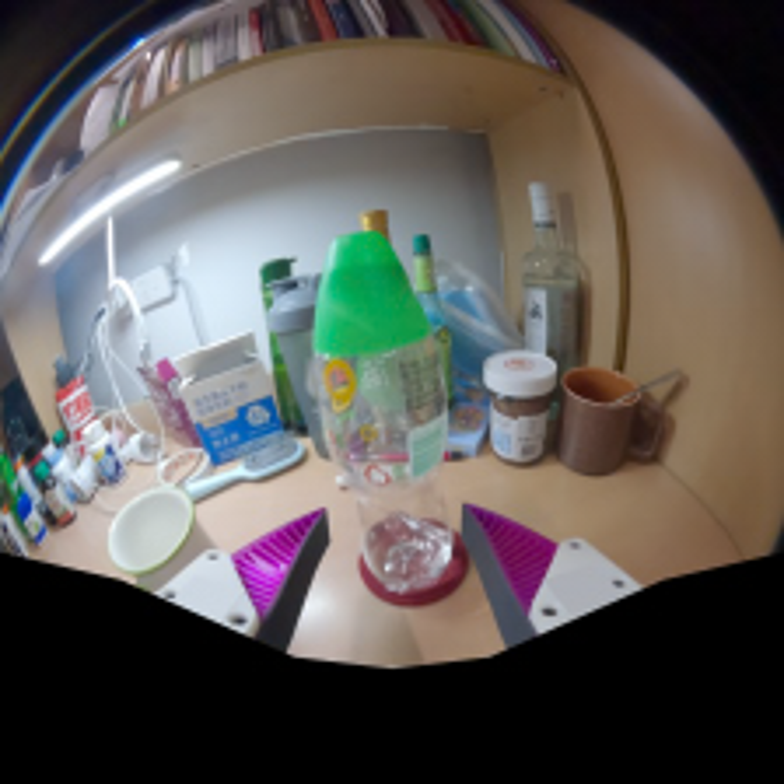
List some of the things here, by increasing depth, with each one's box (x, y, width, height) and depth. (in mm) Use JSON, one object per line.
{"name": "clear plastic bottle", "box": [315, 231, 140, 364], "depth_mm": 130}
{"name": "red round coaster", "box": [357, 532, 112, 74], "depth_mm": 196}
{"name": "brown mug", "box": [556, 368, 109, 108], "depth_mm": 246}
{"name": "jar with white lid", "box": [483, 350, 73, 116], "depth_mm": 271}
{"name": "gray shaker bottle", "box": [266, 273, 63, 185], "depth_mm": 282}
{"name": "clear glass bottle", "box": [522, 182, 62, 200], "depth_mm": 311}
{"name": "green bottle", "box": [259, 259, 49, 175], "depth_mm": 354}
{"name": "green bottle", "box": [413, 234, 42, 168], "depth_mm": 354}

